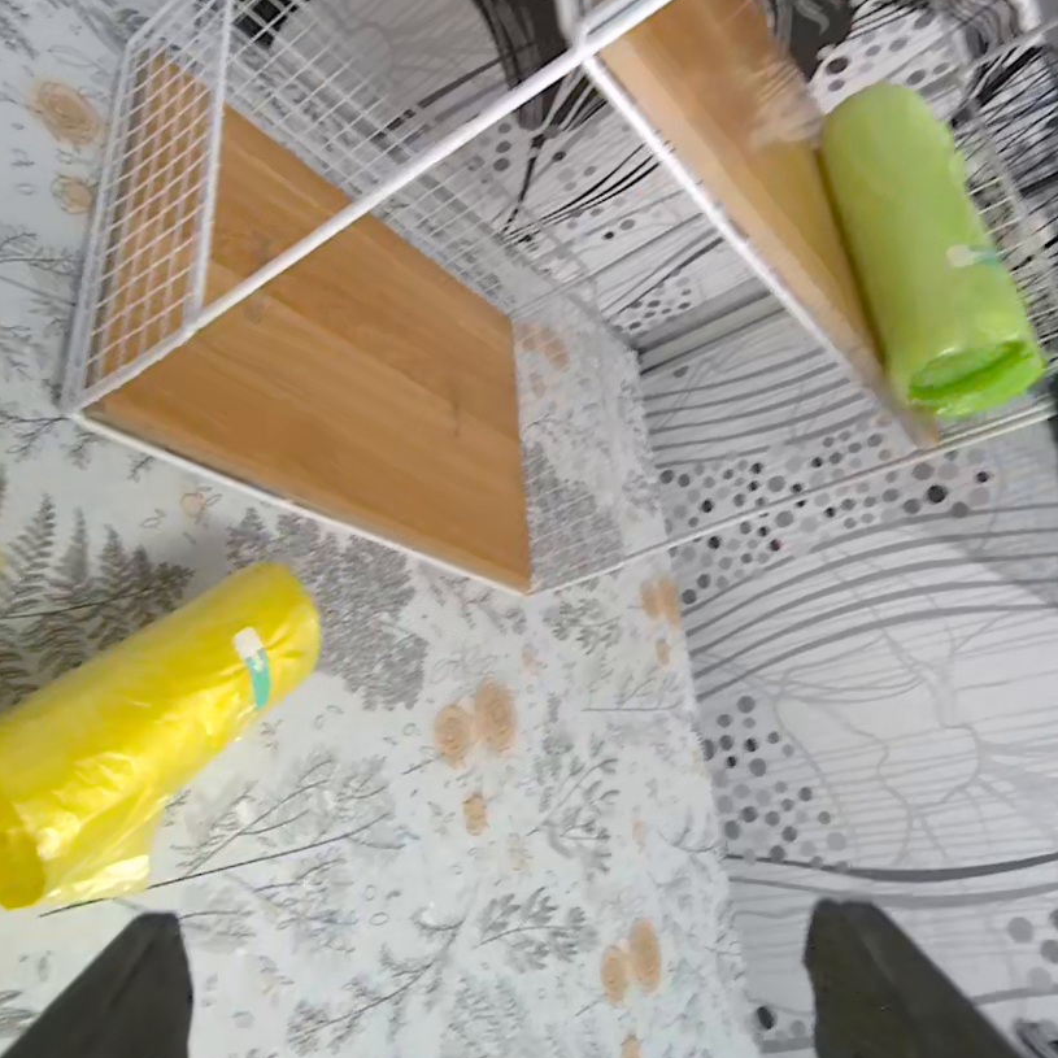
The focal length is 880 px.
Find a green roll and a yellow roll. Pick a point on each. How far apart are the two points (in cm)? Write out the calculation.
Green roll: at (957, 340), depth ≈ 33.6 cm
Yellow roll: at (65, 779), depth ≈ 25.2 cm
Difference across the image ≈ 32.6 cm
Depth difference = 33.6 - 25.2 = 8.4 cm
Distance = √(difference across the image² + depth difference²) = √(32.6² + 8.4²) = 33.7 cm
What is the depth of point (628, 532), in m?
0.708
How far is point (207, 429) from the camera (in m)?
0.379
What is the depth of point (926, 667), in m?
0.674
